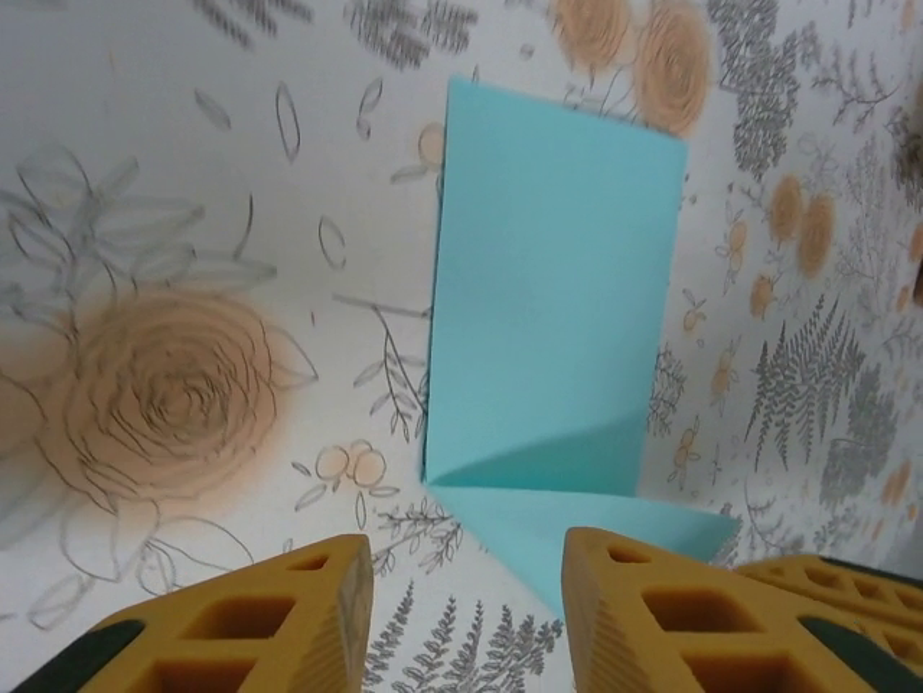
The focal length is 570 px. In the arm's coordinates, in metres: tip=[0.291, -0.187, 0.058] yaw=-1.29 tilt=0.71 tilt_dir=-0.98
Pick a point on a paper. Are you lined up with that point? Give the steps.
Paper: pixel (563, 198)
Spot straight below the gripper: (331, 461)
Offset right in the image ~ 0.075 m
Offset up in the image ~ 0.058 m
Image right, in the arm's axes = (cos(yaw), sin(yaw)) = (cos(-1.29), sin(-1.29)) = (0.277, -0.961)
Image up, in the arm's axes = (-sin(yaw), cos(yaw)) = (0.961, 0.277)
Move = offset right * image right + offset up * image up = 0.075 * (0.277, -0.961) + 0.058 * (0.961, 0.277) = (0.077, -0.056) m
Goal = tip + move = (0.291, -0.187) + (0.077, -0.056) = (0.368, -0.243) m
Length of the move = sqrt(0.077**2 + (-0.056)**2) = 0.095 m
Lined up (within 0.02 m)? 0.095 >= 0.02, so no
